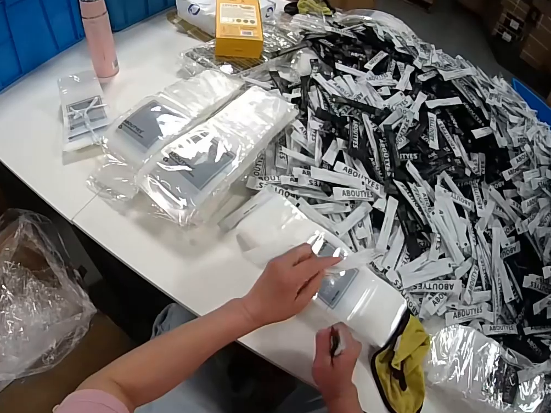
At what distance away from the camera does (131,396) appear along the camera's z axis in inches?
12.18

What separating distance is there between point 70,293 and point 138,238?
23.4cm

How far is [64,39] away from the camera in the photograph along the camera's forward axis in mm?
800

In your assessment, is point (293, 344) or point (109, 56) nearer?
point (293, 344)

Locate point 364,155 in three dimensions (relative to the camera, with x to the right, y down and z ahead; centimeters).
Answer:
(19.0, -10.2, 68.6)

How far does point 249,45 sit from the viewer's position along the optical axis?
2.645 ft

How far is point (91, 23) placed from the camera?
65.2 cm

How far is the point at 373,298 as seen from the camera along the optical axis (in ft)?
1.759

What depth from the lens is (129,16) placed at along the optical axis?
908 mm

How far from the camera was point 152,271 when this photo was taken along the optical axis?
51.7cm

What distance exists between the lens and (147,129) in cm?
57.1

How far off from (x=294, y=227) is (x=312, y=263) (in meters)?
0.160

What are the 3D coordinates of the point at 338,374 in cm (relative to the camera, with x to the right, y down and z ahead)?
(9.7, 22.3, 41.2)

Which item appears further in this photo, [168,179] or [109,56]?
[109,56]

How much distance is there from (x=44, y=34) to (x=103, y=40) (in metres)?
0.247

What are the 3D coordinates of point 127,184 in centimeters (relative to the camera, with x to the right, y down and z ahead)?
(-27.3, -4.1, 58.2)

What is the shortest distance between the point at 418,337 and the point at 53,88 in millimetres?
993

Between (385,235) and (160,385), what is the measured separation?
1.550 feet

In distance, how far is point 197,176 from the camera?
0.541 m

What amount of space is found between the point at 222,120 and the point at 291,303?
1.244ft
